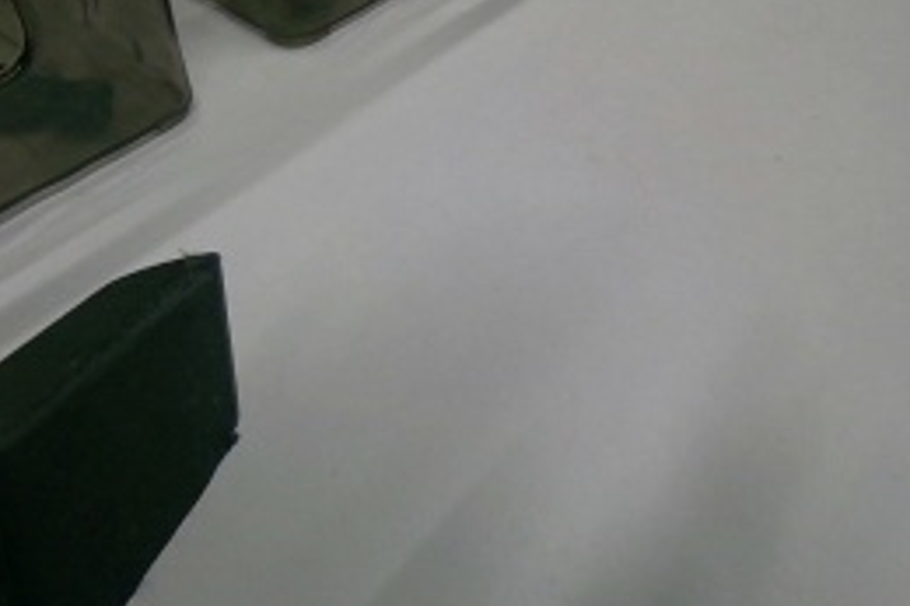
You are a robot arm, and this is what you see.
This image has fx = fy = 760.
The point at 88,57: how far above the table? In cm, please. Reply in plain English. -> Its height is 2.9 cm.
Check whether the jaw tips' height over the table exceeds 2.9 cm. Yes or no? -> Yes
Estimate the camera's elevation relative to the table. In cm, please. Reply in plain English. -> The camera is at 13.9 cm.
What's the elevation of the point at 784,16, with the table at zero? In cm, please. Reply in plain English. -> It's 0.0 cm up.
